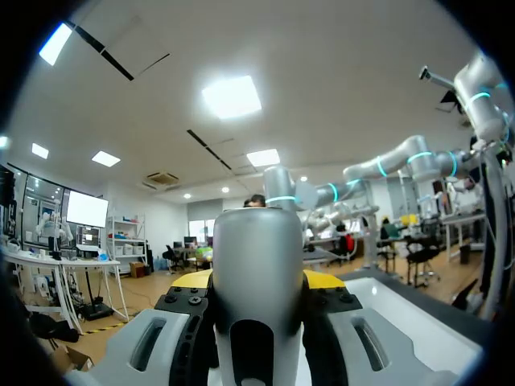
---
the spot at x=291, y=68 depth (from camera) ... 142 cm
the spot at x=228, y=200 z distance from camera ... 562 cm
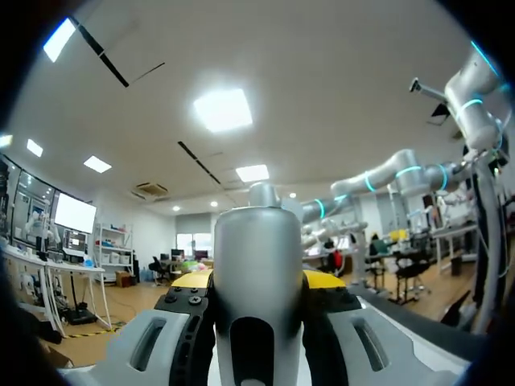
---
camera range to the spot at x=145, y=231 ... 439 cm
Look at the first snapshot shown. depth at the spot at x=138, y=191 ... 416 cm
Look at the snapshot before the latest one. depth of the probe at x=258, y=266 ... 7 cm
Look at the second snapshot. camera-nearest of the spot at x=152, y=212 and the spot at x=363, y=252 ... the spot at x=363, y=252
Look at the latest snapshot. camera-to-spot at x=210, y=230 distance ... 527 cm
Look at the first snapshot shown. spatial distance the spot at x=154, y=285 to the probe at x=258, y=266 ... 393 cm
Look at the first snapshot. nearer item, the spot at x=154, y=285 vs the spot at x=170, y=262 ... the spot at x=154, y=285
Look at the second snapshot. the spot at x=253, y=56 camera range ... 121 cm
